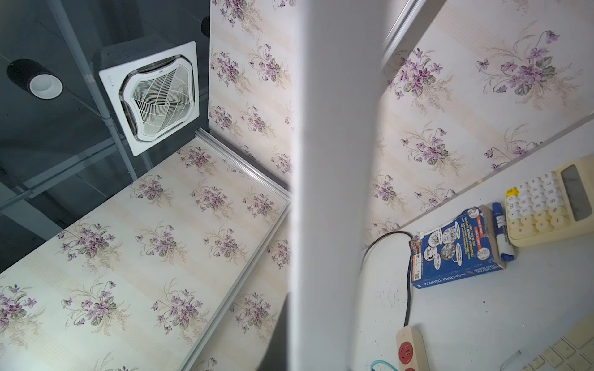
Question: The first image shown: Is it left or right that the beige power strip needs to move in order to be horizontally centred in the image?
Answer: left

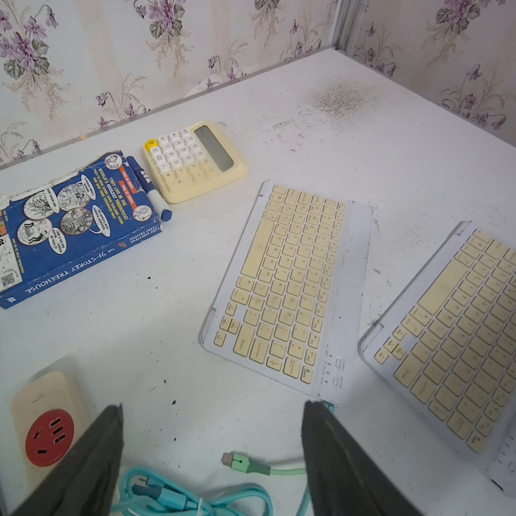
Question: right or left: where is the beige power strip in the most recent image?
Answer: left

